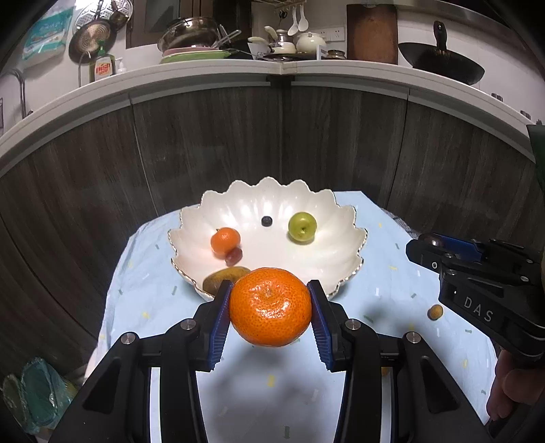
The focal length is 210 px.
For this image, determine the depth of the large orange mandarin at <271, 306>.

9.1 cm or so.

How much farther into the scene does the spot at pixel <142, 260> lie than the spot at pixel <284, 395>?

Around 14.9 cm deeper.

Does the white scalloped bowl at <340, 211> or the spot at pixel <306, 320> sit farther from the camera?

Probably the white scalloped bowl at <340, 211>.

